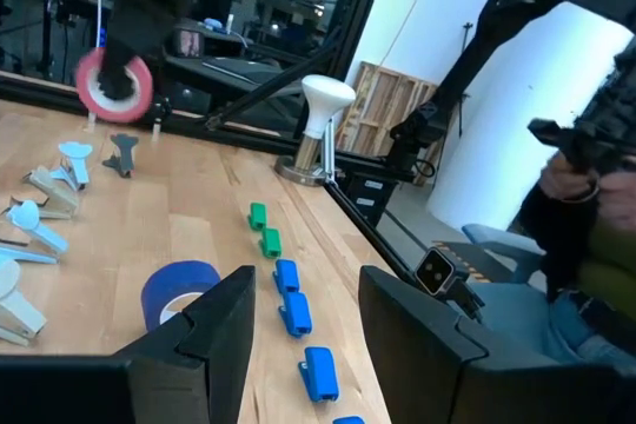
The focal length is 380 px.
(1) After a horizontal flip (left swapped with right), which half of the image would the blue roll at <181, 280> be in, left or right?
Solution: right
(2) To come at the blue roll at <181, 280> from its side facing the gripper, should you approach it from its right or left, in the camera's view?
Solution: right
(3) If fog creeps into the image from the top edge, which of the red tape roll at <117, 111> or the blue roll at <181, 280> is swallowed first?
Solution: the red tape roll
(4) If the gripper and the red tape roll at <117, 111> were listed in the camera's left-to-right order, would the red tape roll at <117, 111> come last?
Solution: no
